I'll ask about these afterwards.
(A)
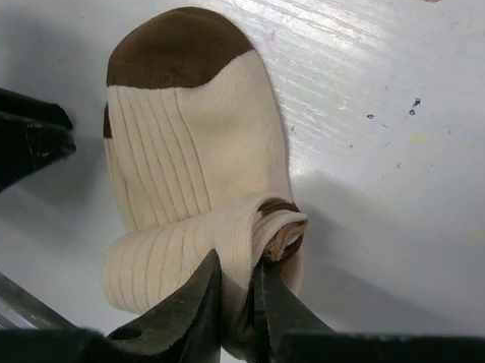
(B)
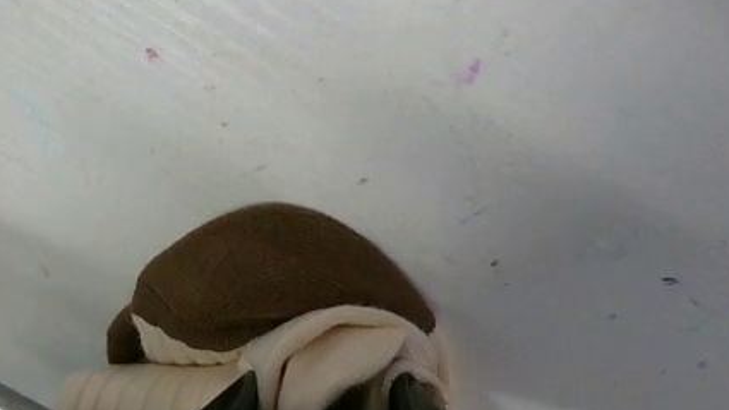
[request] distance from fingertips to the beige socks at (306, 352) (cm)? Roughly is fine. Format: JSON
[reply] {"estimate_cm": 2}
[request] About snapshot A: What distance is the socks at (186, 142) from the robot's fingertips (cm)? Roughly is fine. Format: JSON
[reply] {"estimate_cm": 6}
